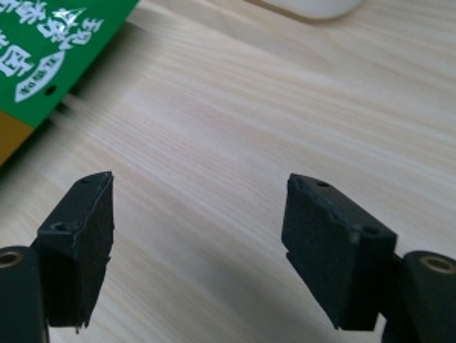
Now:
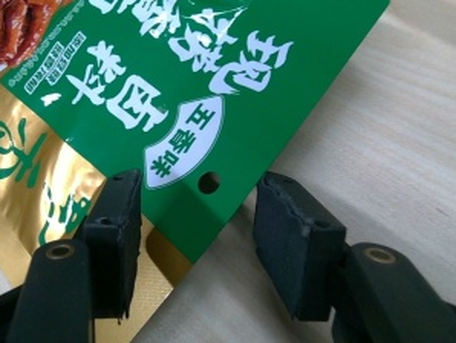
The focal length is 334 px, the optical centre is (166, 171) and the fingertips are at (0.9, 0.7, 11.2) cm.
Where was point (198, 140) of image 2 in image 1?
[48, 73]
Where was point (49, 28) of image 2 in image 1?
out of view
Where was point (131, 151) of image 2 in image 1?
[8, 87]
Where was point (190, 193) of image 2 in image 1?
[39, 97]
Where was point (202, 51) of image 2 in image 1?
[58, 31]
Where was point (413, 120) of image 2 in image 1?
[173, 57]
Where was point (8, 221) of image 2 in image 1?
out of view
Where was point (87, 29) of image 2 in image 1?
out of view
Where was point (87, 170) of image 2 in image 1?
out of view
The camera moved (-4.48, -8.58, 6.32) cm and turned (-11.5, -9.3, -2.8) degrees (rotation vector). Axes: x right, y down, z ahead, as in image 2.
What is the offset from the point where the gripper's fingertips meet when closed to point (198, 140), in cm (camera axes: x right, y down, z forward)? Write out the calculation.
Same point in image 1: (48, 73)
Lens distortion: small
Without the rotation = (48, 73) rotated by (11.5, 9.3, 2.8) degrees = (106, -4)
Disparity in y = -4 - 140 = -144 px
Pixels from centre = -4 - 171 = -175 px
Depth = (focal length * move down - pixels from centre * move ahead) / disparity = (334 * (-8.58) - (-175) * 6.32) / (-144) = (-2865.72 - (-1106)) / (-144) = -1759.72 / (-144) = 12.2 cm
Right of the camera = (x - centre x) * depth / focal length = (198 - 166) * 12.2 / 334 = 1.2 cm
Down from the camera = (y - centre y) * depth / focal length = (140 - 171) * 12.2 / 334 = -1.1 cm
Offset = (right, down, depth) - fingertips = (1.2, -1.1, 12.2) - (0.9, 0.7, 11.2) = (0.3, -1.8, 1.0) cm
Is that point where the fingertips would close? maybe
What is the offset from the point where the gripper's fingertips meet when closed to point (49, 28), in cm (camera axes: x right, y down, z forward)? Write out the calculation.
Same point in image 1: out of view, so can't triangulate
Depth by eye: about 16.3 cm
Right of the camera = (x - centre x) * depth / focal length = (49 - 166) * 16.3 / 334 = -5.7 cm
Down from the camera = (y - centre y) * depth / focal length = (28 - 171) * 16.3 / 334 = -7.0 cm
Offset = (right, down, depth) - fingertips = (-5.7, -7.0, 16.3) - (0.9, 0.7, 11.2) = (-6.6, -7.7, 5.1) cm
Is that point where the fingertips would close? no
